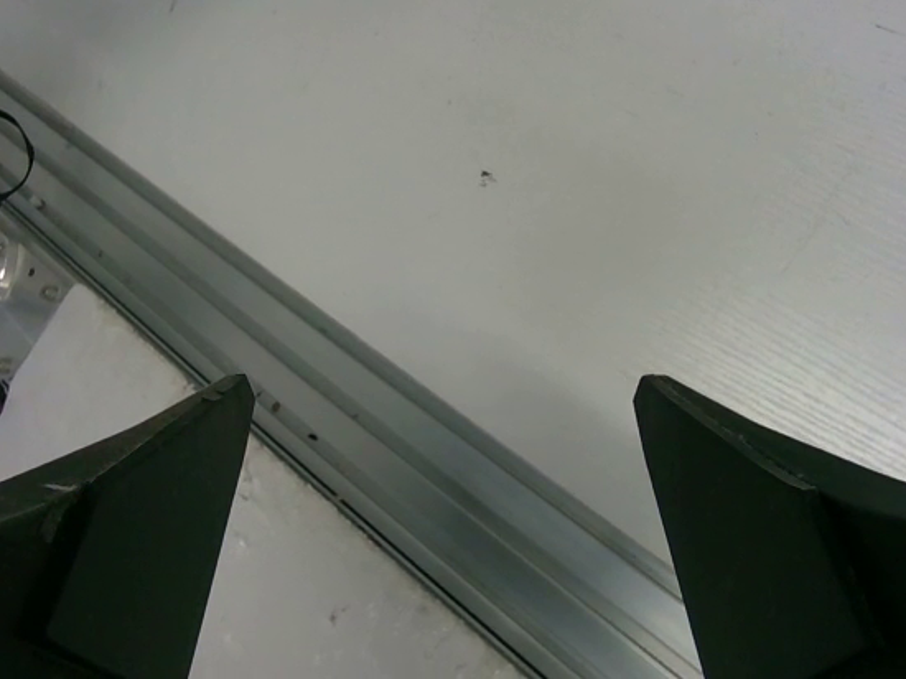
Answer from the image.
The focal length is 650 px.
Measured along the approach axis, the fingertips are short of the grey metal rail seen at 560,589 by 1.5cm.
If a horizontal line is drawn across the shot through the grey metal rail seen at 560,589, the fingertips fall above it.
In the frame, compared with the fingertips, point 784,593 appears lower.
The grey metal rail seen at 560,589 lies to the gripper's right.
